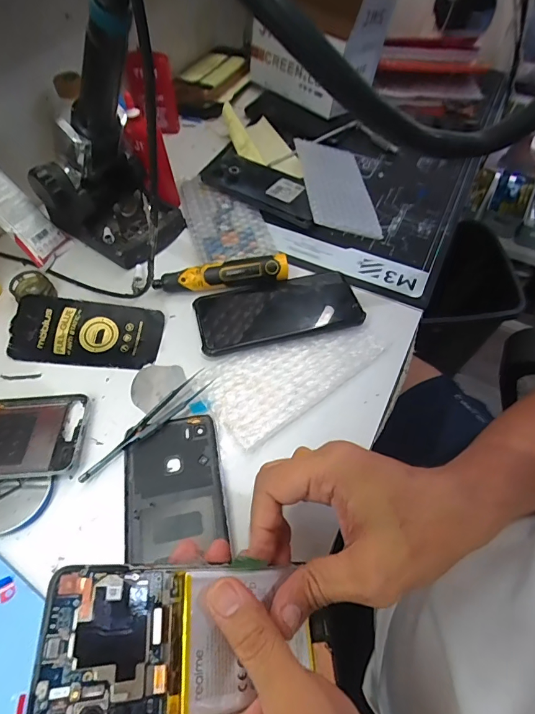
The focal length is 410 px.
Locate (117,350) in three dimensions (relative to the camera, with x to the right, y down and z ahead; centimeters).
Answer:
(-14.9, -0.6, 40.8)

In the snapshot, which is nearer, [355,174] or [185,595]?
[185,595]

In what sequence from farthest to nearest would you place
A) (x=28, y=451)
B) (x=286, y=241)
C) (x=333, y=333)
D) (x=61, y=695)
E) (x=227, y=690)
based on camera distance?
1. (x=286, y=241)
2. (x=333, y=333)
3. (x=28, y=451)
4. (x=227, y=690)
5. (x=61, y=695)

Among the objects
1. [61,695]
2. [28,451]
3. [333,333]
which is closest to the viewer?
[61,695]

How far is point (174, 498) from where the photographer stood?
326 mm

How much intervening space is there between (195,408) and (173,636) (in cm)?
19.1

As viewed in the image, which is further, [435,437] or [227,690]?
[435,437]

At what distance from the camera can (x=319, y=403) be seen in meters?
0.367

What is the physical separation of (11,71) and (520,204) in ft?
4.033

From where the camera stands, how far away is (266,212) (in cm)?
51.3

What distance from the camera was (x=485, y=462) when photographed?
25.7cm

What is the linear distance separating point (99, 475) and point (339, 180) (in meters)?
0.439

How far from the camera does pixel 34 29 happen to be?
0.455 m

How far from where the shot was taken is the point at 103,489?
1.077 feet

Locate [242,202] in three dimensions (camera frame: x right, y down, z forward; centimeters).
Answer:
(-3.2, -19.6, 52.0)

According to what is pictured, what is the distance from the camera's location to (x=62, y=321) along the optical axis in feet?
1.355

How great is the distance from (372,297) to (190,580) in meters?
0.335

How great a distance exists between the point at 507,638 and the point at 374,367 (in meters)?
0.219

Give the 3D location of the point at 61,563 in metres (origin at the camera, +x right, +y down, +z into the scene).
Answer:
(-0.152, 0.152, 0.303)

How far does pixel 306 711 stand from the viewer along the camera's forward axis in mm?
175

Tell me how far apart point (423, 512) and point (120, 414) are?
26.4cm

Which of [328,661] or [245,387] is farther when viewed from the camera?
[245,387]

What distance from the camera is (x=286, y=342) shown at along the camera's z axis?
0.403 metres
